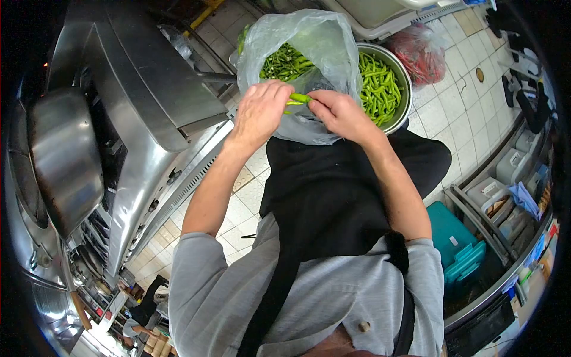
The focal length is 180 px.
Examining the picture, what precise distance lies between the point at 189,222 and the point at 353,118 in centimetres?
35.6

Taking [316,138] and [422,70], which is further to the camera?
[422,70]

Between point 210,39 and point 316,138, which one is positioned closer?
point 316,138

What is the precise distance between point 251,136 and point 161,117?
162 millimetres

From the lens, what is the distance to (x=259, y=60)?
331 millimetres

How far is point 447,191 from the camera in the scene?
98.6 cm

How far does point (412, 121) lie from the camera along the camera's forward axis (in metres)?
0.86

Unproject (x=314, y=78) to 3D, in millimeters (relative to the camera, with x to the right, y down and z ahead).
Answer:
(67, -249, 406)

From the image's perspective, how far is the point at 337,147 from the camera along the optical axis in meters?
0.40

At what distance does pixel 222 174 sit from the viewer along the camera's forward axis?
319mm

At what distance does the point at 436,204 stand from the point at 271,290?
1.48 m

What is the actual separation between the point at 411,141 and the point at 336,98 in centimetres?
44.4

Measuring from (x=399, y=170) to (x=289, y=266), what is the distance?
244 millimetres

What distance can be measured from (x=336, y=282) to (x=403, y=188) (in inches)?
7.75

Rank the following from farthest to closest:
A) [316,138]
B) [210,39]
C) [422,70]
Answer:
[210,39] > [422,70] > [316,138]

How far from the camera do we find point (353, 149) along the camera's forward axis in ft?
1.29

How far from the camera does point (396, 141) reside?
634 millimetres

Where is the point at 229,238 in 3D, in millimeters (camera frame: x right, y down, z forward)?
(-507, 537, 1500)

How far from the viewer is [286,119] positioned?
15.66 inches

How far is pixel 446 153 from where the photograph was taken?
1.378 feet

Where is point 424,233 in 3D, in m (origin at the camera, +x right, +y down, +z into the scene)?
(0.254, 0.103, 0.255)

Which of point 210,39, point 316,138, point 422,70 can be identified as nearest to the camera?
point 316,138
